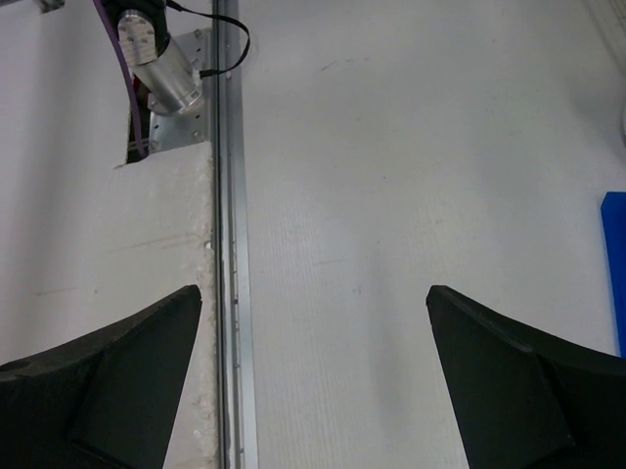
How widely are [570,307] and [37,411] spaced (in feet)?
1.288

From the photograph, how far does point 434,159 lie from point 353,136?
9.8cm

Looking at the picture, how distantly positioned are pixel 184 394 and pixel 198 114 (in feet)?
1.130

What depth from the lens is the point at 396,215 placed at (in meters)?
0.407

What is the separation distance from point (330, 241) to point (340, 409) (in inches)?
6.53

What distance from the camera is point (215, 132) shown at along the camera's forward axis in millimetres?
495

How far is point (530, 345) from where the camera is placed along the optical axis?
0.280 feet

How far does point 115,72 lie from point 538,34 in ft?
1.901

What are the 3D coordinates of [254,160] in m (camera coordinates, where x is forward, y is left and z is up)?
(0.470, 0.077, 0.094)

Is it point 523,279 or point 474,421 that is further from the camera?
point 523,279

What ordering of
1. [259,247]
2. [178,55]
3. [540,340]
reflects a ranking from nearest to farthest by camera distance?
[540,340] < [259,247] < [178,55]

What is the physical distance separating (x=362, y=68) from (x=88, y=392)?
1.598ft

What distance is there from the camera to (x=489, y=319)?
0.105m

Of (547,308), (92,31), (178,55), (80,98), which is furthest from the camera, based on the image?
(92,31)

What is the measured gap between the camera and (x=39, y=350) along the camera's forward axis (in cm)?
43.8

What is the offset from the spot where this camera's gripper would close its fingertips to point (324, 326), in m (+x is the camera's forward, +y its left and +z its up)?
(0.234, -0.008, -0.066)

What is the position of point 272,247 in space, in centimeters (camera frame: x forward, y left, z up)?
(42.5, 5.0, -1.2)

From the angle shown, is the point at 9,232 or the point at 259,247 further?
the point at 9,232

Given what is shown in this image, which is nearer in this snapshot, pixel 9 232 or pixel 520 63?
pixel 520 63

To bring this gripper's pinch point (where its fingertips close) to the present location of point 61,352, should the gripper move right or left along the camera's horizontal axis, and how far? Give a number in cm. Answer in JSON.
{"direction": "left", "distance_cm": 5.5}

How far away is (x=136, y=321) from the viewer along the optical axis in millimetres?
105

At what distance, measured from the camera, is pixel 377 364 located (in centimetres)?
36.0

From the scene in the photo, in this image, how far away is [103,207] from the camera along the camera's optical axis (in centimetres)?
49.1

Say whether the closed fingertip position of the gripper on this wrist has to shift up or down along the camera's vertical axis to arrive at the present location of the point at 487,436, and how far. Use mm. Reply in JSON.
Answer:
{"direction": "down", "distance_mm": 29}

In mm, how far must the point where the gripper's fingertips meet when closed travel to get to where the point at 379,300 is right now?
243

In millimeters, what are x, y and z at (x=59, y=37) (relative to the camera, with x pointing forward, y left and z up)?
(635, 432, 334)

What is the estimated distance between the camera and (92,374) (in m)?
0.078
